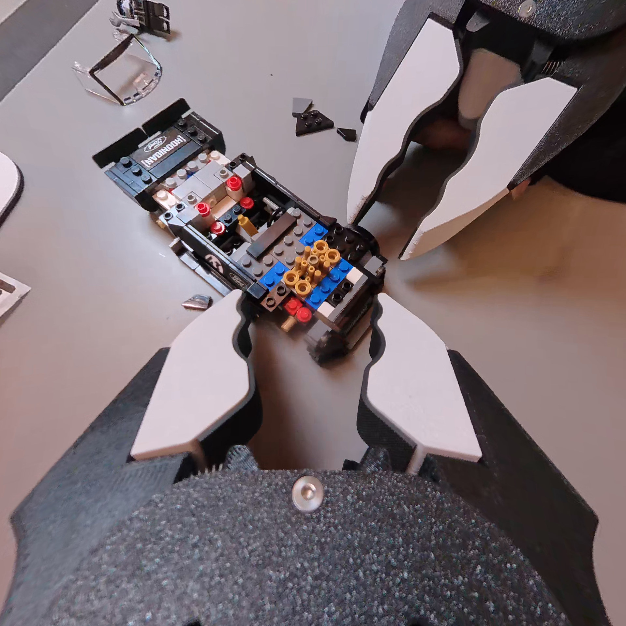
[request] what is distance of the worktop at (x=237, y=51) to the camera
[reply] 21.7 cm
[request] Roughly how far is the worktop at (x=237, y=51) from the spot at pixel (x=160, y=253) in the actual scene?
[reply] 19.2 cm
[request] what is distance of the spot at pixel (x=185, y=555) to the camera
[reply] 4.1 cm
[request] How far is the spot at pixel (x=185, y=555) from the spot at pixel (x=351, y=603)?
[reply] 2.6 cm
